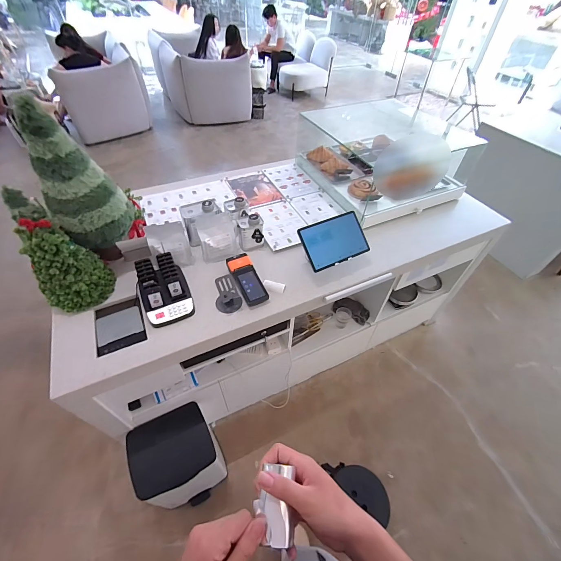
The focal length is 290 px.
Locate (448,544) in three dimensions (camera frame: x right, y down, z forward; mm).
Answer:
(614, 965, 1057)

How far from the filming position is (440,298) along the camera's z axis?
154.7 cm

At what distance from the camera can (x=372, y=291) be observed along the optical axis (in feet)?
4.446

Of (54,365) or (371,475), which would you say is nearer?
(54,365)

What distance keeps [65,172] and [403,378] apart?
1.611 metres

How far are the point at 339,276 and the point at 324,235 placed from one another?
0.499 ft

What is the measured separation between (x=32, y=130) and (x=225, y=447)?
1.347 metres

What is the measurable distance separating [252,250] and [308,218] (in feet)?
0.970

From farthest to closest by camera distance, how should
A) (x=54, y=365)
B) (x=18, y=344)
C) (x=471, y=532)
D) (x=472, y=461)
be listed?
(x=18, y=344)
(x=472, y=461)
(x=471, y=532)
(x=54, y=365)

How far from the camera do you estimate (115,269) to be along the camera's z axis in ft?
3.424

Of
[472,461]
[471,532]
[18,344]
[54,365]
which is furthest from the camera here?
[18,344]

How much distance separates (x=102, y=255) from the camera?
39.39 inches

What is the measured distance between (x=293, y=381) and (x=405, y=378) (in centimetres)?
58.4

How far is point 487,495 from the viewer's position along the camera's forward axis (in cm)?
113.6

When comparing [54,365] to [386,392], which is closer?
[54,365]

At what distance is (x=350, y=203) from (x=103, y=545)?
1.639 m

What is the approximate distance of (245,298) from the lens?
0.932 meters

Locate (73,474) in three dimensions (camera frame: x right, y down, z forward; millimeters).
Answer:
(-868, 812, 1209)

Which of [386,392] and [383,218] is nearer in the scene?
[383,218]

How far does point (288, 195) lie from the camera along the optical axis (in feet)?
4.314

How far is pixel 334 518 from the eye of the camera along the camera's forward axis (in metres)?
0.334

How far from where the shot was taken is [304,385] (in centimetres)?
148.7

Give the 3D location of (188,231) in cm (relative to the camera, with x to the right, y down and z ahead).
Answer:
(-34.3, -18.2, 107.2)
